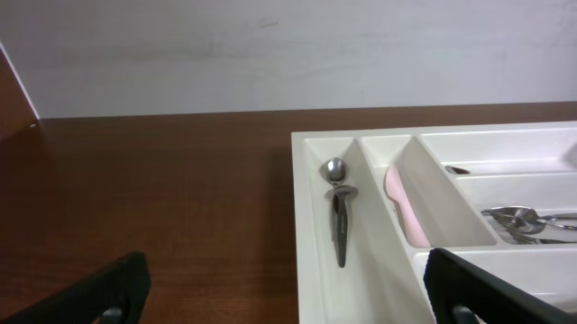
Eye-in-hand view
Along the gripper's forward direction, how far do the fingertips have left to the spoon at column 527, row 223 (centimeters)? Answer in JSON.
Answer:
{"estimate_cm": 18}
Please say whether the spoon at column 527, row 223 lies to the right of the robot's hand. Answer in JSON.
Answer:
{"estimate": true}
